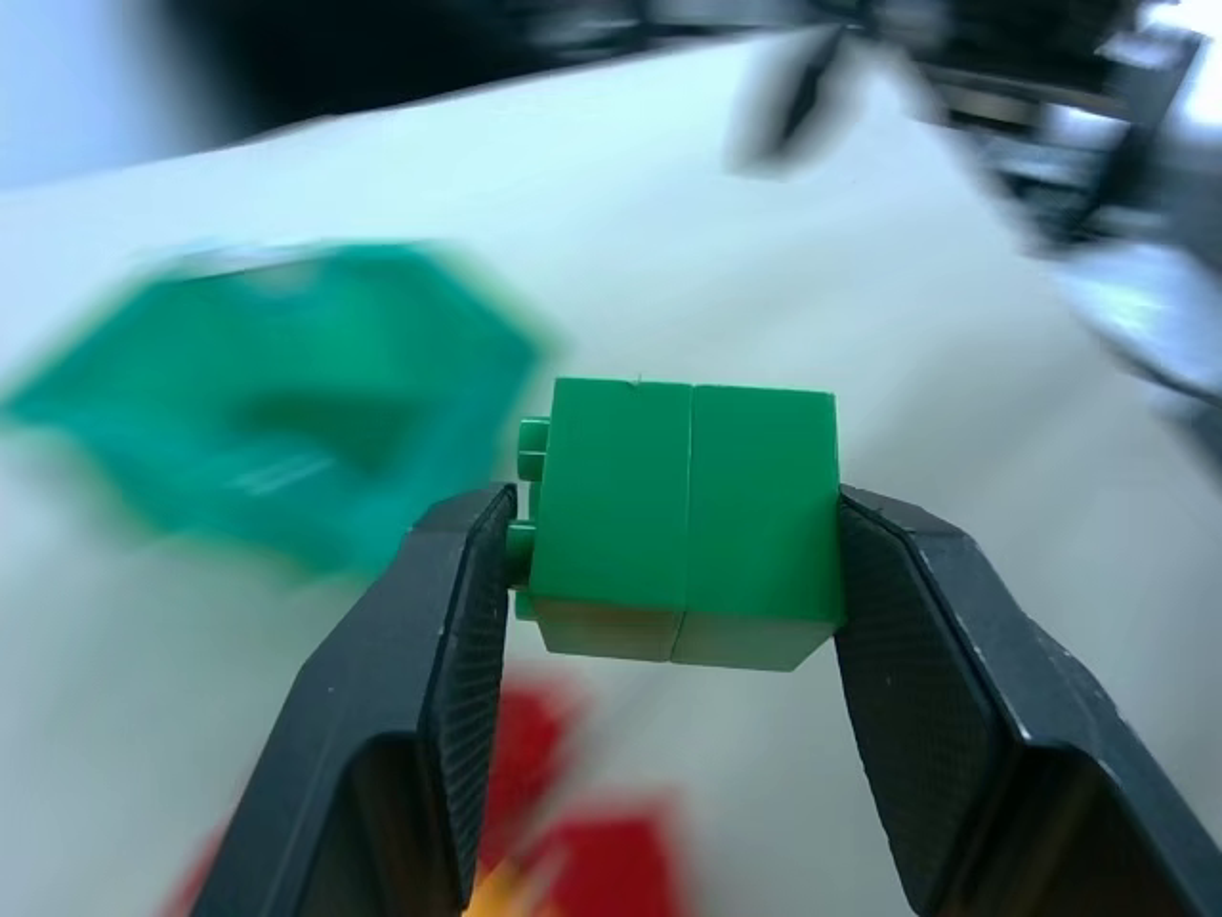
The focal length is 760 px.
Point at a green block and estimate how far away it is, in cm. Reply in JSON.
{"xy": [766, 602], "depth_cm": 9.2}
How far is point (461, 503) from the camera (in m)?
0.09
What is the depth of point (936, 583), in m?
0.07
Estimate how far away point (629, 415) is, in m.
0.10
